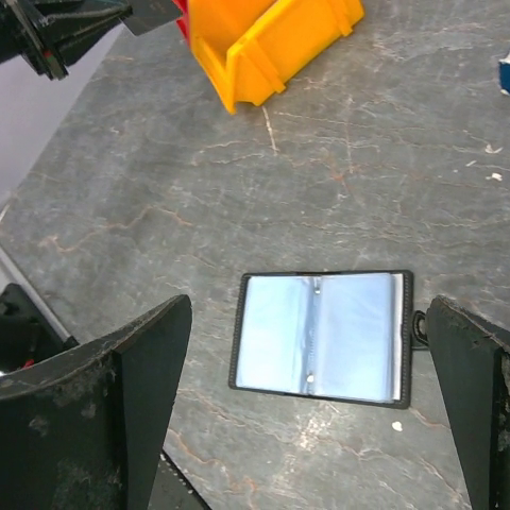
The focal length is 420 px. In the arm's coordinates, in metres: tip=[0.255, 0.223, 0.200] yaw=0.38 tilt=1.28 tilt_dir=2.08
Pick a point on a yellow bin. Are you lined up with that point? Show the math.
Yellow bin: pixel (249, 45)
Spot straight below the gripper: (411, 361)
Offset right in the image ≈ -0.103 m
Offset up in the image ≈ 0.280 m
Image right, in the arm's axes = (cos(yaw), sin(yaw)) = (cos(0.38), sin(0.38)) = (0.929, 0.371)
Image up, in the arm's axes = (-sin(yaw), cos(yaw)) = (-0.371, 0.929)
Move = offset right * image right + offset up * image up = -0.103 * (0.929, 0.371) + 0.280 * (-0.371, 0.929) = (-0.200, 0.222) m
Goal = tip + move = (0.255, 0.223) + (-0.200, 0.222) = (0.055, 0.445) m
Distance to move = sqrt((-0.200)^2 + 0.222^2) = 0.299 m
Lined up (within 0.02 m)? 0.299 >= 0.02, so no
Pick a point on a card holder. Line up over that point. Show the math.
Card holder: pixel (320, 335)
Spot straight below the gripper: (411, 361)
Offset right in the image ≈ -0.070 m
Offset up in the image ≈ 0.025 m
Image right, in the arm's axes = (cos(yaw), sin(yaw)) = (cos(0.38), sin(0.38)) = (0.929, 0.371)
Image up, in the arm's axes = (-sin(yaw), cos(yaw)) = (-0.371, 0.929)
Move = offset right * image right + offset up * image up = -0.070 * (0.929, 0.371) + 0.025 * (-0.371, 0.929) = (-0.074, -0.003) m
Goal = tip + move = (0.255, 0.223) + (-0.074, -0.003) = (0.181, 0.220) m
Distance to move = sqrt((-0.074)^2 + (-0.003)^2) = 0.074 m
Lined up before the move (within 0.02 m)? 0.074 >= 0.02, so no
